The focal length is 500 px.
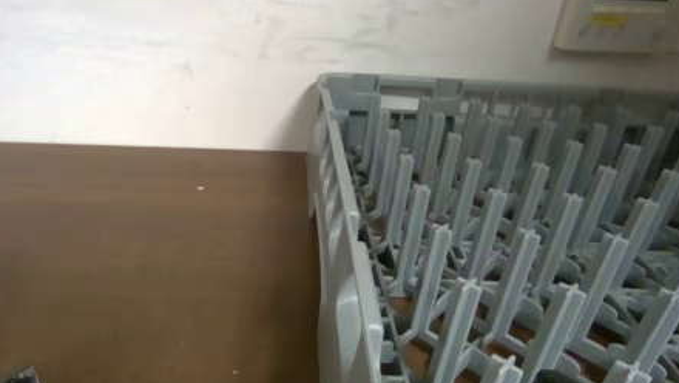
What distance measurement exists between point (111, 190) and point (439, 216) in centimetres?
32.8

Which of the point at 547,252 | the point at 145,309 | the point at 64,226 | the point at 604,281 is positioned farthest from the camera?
the point at 64,226

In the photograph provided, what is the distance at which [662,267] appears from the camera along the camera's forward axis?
45.0 centimetres

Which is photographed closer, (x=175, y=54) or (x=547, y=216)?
(x=547, y=216)

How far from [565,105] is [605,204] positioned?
131 mm

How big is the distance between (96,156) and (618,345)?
1.739 feet

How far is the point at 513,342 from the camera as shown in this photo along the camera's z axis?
34.2 cm

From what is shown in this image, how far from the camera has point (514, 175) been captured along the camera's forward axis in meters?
0.565

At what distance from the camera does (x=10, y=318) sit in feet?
1.051

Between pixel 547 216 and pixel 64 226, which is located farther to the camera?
pixel 547 216

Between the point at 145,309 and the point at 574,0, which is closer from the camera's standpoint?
the point at 145,309

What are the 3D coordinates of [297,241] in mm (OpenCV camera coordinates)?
(-39, 45, 446)

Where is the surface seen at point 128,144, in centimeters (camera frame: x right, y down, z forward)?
(-25.9, -5.8, 59.1)

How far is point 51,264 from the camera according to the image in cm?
37.8

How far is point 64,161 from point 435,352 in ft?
1.518

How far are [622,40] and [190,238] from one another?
0.518m

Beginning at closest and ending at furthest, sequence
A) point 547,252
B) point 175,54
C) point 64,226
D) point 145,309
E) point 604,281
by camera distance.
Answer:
point 604,281, point 145,309, point 547,252, point 64,226, point 175,54

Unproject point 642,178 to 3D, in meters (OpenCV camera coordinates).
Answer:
(0.325, -0.013, 0.584)

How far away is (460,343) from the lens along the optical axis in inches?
10.71

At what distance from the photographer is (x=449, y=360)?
0.911ft

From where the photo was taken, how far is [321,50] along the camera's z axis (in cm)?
57.0

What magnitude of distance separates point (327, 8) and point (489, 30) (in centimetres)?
18.2

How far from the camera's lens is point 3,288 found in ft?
1.135
